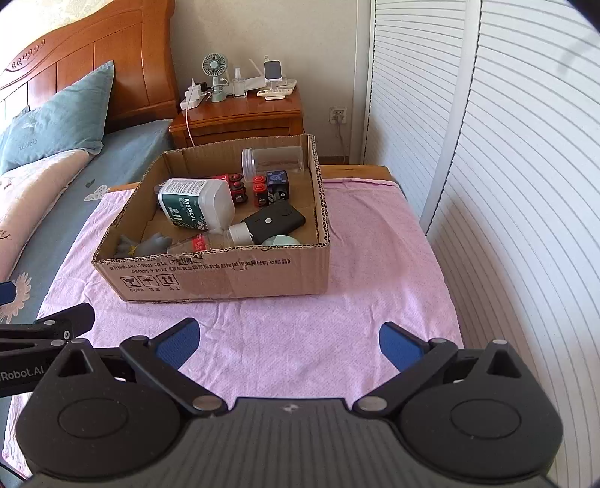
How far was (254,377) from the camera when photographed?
9.50 inches

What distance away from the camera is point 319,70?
1.07m

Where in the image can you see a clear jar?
(274, 160)

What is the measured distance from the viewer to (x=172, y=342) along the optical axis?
0.338 ft

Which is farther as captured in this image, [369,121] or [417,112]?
[369,121]

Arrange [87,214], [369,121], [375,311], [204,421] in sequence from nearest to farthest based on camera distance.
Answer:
[204,421] → [375,311] → [87,214] → [369,121]

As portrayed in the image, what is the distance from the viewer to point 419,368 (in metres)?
0.07

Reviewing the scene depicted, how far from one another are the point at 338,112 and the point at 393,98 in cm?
41.9

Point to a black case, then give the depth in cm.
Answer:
(278,222), 33.4 cm

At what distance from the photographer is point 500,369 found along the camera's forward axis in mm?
67

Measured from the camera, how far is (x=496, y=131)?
1.136ft

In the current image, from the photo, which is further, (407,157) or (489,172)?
(407,157)

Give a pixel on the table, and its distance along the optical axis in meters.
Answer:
(338,300), 0.291 meters

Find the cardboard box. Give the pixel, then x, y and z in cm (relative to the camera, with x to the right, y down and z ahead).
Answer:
(225, 274), at (-6.1, 1.7, 26.2)

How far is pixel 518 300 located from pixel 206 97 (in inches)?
48.56

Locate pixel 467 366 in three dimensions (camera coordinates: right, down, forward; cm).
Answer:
(5.9, 3.6, 7.4)

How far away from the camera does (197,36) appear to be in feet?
2.91

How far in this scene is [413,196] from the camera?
0.82m

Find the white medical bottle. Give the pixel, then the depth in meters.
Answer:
[195,207], 0.310 meters

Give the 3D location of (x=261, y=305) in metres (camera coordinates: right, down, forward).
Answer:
(-0.030, 0.052, 0.293)

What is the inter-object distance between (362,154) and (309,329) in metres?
1.29

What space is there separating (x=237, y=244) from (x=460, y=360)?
9.61 inches

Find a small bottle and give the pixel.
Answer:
(214, 240)
